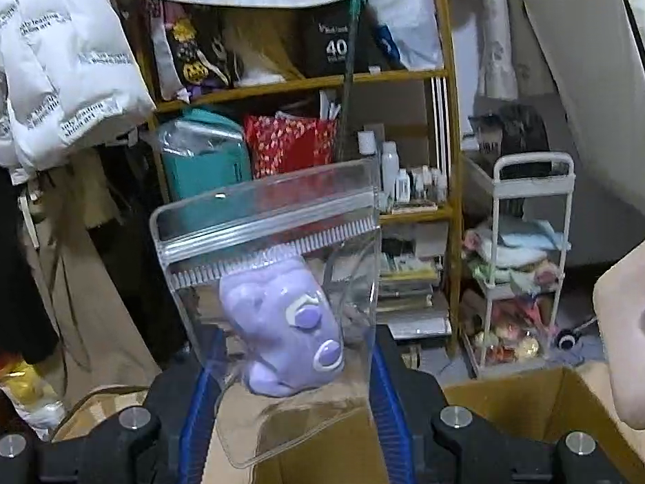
**False or true: from the camera, it is false that the roll is right of the lilac soft toy?**
false

**To narrow the gap between the lilac soft toy and the roll by nudging only the roll, which side of the roll do you touch, left or right, in the camera's view?**
right

**Would pulling the open cardboard box at <548, 398> to the left bring it closer to the centre of the photo?**
yes

